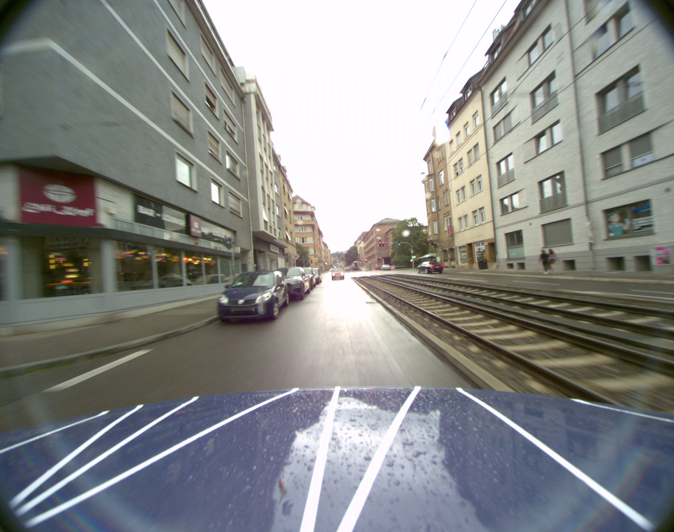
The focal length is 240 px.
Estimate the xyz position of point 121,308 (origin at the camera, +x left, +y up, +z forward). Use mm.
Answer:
(6595, -1229, 7202)

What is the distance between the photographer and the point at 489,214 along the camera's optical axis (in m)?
24.8

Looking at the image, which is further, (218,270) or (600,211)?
(600,211)

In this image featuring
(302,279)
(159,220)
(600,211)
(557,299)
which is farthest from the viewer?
(600,211)

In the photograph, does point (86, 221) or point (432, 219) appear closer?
point (86, 221)

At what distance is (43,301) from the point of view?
6015 mm

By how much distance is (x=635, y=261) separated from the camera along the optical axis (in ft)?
42.2

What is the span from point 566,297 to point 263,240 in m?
21.1

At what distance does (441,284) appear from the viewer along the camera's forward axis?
16028 millimetres

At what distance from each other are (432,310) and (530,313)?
9.16ft

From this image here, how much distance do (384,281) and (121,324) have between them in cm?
1726

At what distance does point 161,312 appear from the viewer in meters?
8.82

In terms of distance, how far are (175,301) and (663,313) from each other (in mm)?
14861

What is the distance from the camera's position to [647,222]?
12359 mm

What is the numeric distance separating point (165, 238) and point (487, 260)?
2795 centimetres

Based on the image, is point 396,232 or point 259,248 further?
point 396,232

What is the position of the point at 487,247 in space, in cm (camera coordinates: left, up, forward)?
(-1611, 233, 2557)

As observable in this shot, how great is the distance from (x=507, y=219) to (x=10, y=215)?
1147 inches

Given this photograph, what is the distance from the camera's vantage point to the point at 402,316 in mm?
7650

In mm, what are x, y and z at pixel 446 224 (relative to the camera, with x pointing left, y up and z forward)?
(-15879, 6425, 34814)

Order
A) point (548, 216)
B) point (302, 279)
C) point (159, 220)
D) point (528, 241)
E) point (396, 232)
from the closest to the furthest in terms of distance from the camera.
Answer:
point (159, 220), point (302, 279), point (548, 216), point (528, 241), point (396, 232)

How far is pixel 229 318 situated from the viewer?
21.4 feet

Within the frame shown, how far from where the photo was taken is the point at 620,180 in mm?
13166
